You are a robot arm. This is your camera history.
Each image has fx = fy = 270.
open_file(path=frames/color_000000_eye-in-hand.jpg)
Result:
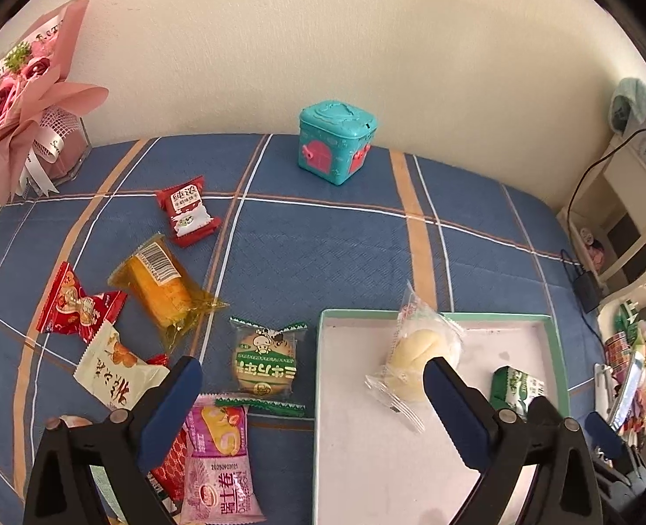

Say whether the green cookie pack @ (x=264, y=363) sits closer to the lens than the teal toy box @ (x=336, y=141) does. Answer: Yes
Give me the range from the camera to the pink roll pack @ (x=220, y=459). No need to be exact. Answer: 5 inches
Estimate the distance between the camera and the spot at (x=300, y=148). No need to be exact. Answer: 13 inches
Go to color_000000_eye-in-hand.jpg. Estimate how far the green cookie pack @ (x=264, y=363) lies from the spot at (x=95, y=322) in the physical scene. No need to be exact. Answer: 6 inches
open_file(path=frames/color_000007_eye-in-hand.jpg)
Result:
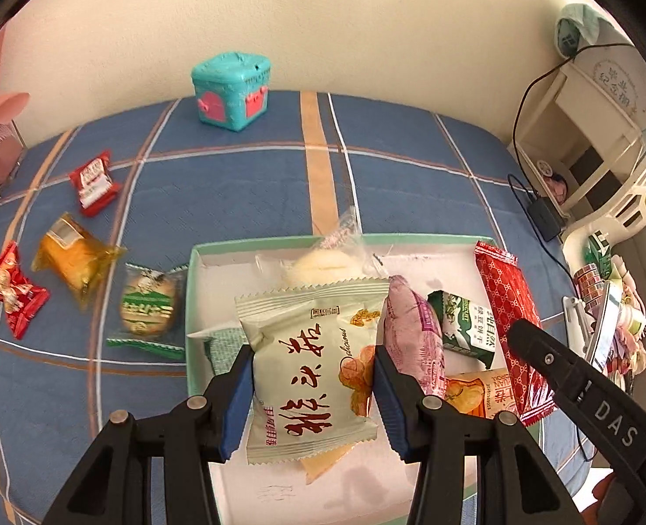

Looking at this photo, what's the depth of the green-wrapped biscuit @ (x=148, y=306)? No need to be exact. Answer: 7 inches
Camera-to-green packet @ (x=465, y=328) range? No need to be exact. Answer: 8 inches
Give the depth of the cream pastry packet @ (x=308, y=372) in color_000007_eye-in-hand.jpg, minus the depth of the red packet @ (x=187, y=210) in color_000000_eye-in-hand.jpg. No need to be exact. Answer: -6 inches
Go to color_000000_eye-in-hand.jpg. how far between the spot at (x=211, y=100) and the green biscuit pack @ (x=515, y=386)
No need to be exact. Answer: 22 inches
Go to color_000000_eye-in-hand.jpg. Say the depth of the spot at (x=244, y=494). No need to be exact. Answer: 5 inches
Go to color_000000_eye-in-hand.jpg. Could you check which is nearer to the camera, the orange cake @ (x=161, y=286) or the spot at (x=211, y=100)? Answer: The orange cake @ (x=161, y=286)
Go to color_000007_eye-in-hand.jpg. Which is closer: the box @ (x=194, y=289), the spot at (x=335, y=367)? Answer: The spot at (x=335, y=367)
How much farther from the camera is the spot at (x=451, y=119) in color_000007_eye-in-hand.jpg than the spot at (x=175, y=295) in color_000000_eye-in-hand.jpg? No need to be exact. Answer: 9 inches
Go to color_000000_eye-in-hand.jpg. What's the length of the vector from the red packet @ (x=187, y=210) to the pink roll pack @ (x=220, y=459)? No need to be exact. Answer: 9 inches
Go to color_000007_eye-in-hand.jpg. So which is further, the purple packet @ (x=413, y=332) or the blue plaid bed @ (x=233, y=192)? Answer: The blue plaid bed
